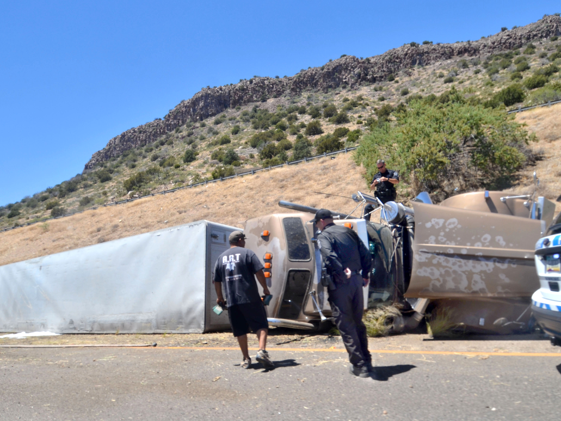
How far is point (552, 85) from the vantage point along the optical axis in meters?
34.6

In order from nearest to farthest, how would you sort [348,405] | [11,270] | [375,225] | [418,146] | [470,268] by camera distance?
[348,405] → [470,268] → [375,225] → [11,270] → [418,146]

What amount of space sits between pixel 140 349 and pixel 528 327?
225 inches

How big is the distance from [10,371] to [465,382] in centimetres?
552

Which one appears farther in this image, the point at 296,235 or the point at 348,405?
the point at 296,235

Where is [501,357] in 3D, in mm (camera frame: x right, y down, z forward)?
(2380, 1581, 4764)

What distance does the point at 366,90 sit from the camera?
229 ft

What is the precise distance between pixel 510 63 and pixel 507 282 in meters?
57.0

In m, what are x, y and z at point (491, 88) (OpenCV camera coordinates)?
(21.55, -12.48, 45.21)

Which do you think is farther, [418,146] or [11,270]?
[418,146]

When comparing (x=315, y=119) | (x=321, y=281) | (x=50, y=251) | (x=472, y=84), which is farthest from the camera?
(x=315, y=119)

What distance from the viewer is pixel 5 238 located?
120 ft

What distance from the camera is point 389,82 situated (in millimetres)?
70182

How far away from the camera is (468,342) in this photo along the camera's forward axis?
569 centimetres

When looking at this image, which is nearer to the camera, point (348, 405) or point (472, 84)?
point (348, 405)

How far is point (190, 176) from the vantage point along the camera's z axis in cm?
4802

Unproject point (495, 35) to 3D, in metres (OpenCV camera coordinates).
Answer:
(34.24, -27.80, 70.29)

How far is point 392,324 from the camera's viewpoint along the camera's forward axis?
6.55 metres

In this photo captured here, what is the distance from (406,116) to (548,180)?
22.5 ft

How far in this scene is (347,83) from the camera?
75.9m

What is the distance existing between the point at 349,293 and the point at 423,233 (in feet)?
5.75

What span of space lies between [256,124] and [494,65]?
32.7 meters

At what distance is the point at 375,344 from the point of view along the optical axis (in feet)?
19.6
